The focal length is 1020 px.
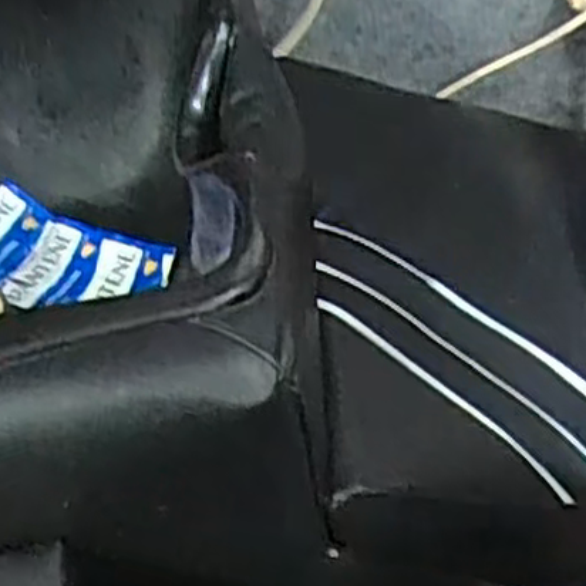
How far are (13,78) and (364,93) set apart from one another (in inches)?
12.24

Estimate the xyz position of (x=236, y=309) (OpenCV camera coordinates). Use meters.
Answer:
(-0.031, 0.009, 0.571)

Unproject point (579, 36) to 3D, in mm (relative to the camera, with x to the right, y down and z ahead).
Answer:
(290, -259, 1041)

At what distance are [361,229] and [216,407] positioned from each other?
28.0cm

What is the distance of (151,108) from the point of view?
0.855 m

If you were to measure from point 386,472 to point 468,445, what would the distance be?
69mm

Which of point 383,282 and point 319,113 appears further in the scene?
point 319,113

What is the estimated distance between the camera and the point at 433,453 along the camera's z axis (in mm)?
685

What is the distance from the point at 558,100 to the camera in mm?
1140

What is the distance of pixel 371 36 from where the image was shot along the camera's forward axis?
1.068m

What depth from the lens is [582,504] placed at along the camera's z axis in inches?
28.26

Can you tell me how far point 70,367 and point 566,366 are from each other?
39.6 centimetres

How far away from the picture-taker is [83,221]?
34.75 inches

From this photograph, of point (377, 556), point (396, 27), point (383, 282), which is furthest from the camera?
point (396, 27)

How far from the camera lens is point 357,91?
95.8 centimetres

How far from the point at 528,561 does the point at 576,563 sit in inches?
1.50

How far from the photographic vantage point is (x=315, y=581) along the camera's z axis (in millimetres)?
699

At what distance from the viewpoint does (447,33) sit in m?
1.088

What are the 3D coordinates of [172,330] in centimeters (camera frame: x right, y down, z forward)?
(-6.5, 2.1, 56.0)

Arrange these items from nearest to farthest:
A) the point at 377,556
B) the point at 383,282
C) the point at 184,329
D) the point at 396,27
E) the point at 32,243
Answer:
the point at 184,329, the point at 377,556, the point at 383,282, the point at 32,243, the point at 396,27

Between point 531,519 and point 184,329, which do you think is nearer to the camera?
point 184,329

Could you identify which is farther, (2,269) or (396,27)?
(396,27)

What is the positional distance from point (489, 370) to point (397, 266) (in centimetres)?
10.8
